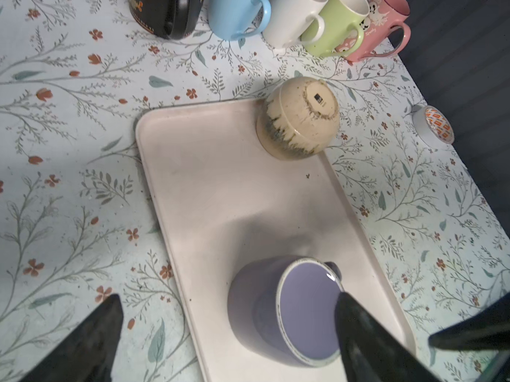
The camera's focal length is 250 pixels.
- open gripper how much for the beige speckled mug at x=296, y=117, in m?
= 0.110
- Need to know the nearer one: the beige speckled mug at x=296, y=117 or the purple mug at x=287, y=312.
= purple mug
